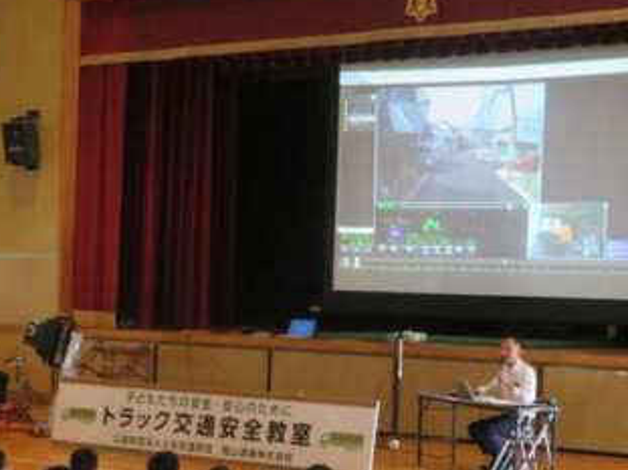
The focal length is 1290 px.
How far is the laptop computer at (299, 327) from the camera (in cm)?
1416.4
